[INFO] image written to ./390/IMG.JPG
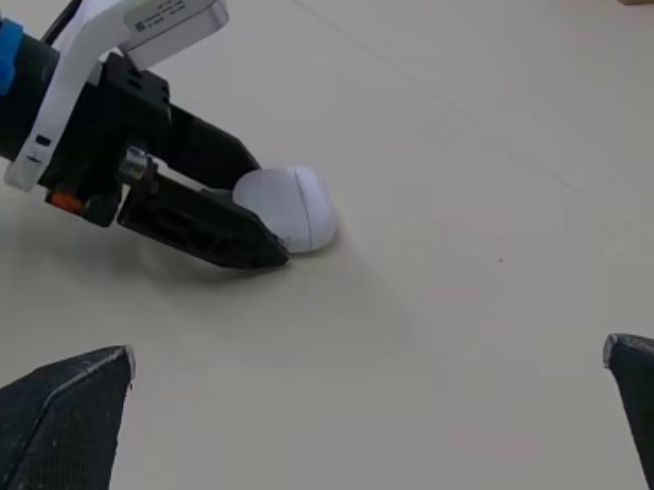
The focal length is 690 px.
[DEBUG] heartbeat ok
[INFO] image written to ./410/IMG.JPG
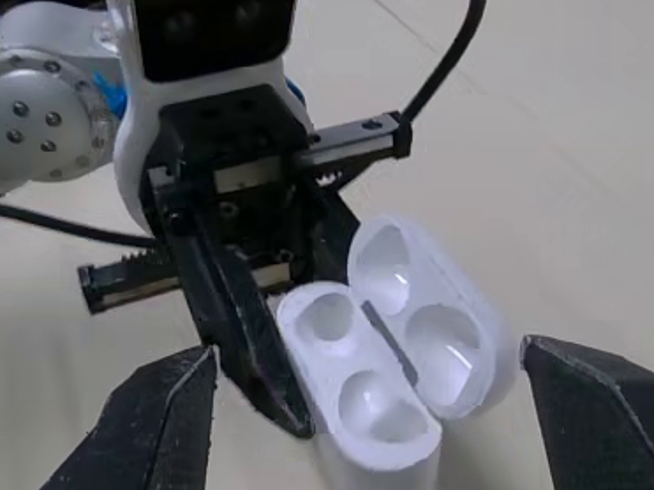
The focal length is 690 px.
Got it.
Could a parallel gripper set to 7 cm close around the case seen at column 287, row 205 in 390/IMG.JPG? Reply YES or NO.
YES
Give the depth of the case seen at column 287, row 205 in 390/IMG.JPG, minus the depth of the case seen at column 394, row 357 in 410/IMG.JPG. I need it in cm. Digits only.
18.1
